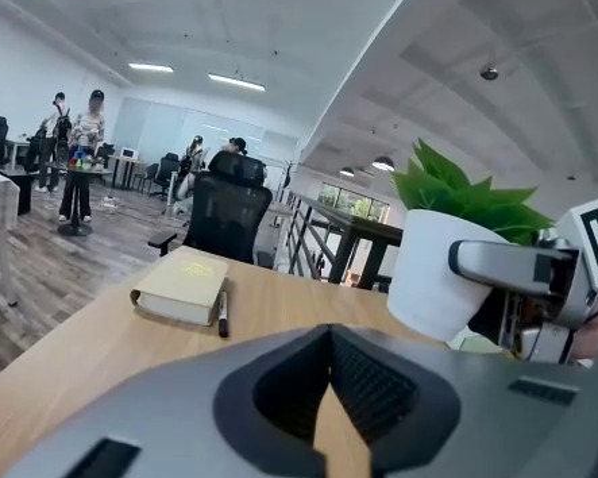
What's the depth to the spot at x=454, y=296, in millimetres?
133 millimetres

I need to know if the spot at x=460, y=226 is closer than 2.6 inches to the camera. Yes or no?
no

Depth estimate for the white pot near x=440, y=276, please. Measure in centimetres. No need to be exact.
14 centimetres

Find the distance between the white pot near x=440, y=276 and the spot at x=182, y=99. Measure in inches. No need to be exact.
243 inches

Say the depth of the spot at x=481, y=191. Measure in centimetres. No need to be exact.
13 centimetres

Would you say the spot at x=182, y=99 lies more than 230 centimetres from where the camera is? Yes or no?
yes

